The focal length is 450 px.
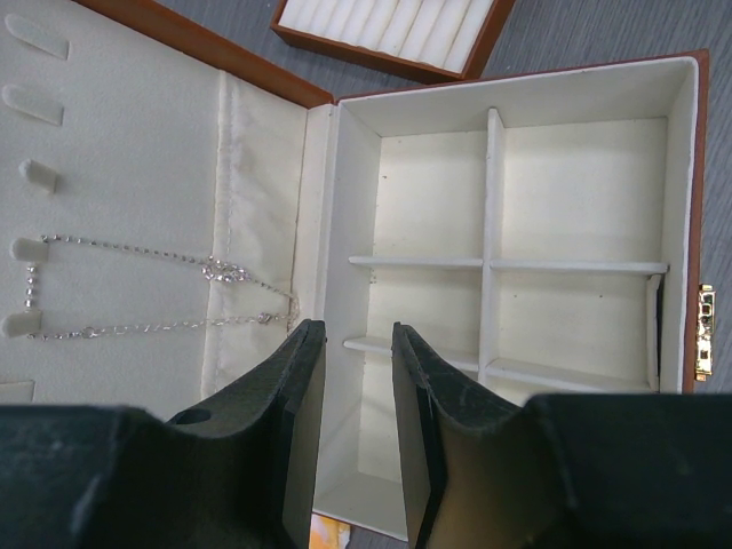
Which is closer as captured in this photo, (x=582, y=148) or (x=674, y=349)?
(x=674, y=349)

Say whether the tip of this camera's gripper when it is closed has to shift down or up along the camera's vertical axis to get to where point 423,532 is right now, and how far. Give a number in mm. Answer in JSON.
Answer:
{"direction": "down", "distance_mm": 27}

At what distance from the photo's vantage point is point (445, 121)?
26.0cm

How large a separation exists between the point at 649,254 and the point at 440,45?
6.58 inches

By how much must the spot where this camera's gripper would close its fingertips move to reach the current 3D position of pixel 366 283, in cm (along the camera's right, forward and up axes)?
(0.3, 13.8, 1.4)

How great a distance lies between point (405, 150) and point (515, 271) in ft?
0.344

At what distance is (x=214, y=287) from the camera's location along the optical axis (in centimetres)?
21.6

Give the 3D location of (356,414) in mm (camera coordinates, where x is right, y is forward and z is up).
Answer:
(-7, 283, -87)

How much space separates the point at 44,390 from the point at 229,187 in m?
0.116

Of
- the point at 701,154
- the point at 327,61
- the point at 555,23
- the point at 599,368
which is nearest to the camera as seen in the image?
the point at 701,154

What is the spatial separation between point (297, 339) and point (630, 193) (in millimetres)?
202

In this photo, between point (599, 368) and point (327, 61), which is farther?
point (327, 61)

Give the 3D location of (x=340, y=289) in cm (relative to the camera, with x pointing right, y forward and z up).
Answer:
(-1.5, 25.6, -0.7)

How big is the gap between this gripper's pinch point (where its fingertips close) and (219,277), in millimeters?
97

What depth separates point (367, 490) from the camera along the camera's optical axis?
26.3cm

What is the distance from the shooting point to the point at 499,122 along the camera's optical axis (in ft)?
0.799

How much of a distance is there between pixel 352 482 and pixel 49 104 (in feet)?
0.792

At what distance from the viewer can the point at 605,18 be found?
0.249 metres

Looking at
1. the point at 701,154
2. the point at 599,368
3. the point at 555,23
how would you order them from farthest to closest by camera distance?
1. the point at 555,23
2. the point at 599,368
3. the point at 701,154

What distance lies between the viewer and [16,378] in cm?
15.9

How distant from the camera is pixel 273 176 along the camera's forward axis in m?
0.242

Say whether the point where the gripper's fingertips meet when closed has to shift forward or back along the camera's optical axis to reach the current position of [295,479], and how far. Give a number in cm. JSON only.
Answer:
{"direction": "back", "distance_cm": 6.4}

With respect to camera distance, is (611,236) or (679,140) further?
(611,236)

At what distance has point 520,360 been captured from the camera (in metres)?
0.251

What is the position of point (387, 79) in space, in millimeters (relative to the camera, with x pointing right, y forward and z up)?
(14, 303, 133)

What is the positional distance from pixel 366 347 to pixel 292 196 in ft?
0.316

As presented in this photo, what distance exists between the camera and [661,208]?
229 millimetres
